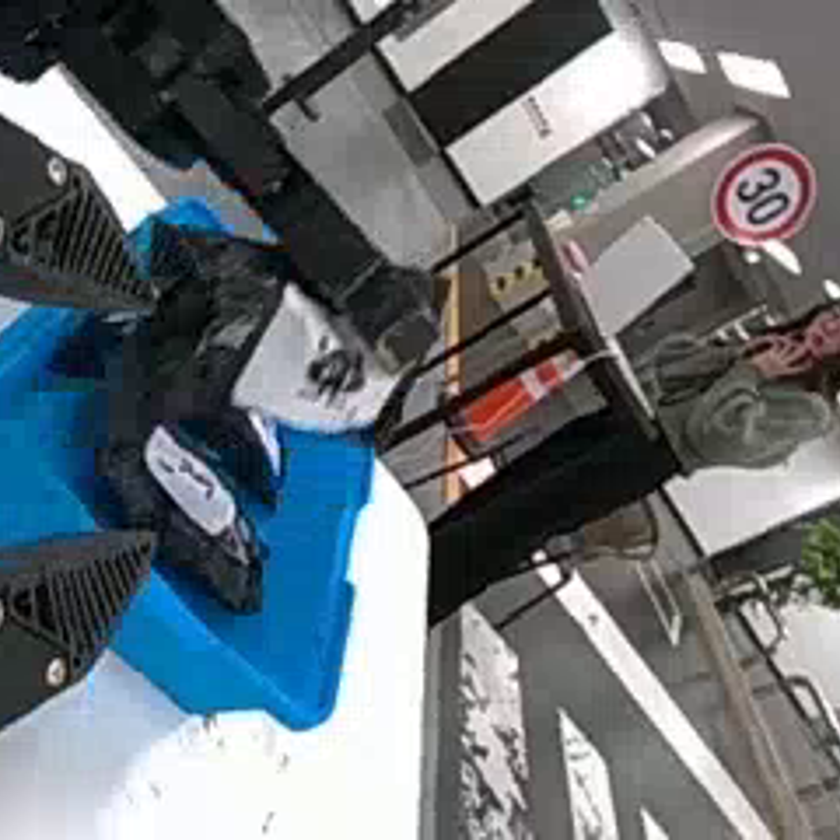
<question>Please check if the round speed sign's width goes beyond 0.7 m.</question>
<answer>No.</answer>
<question>camera to the round speed sign distance pls
Reply in plain English.</question>
<answer>The round speed sign lies at roughly 3.28 m from the camera.</answer>
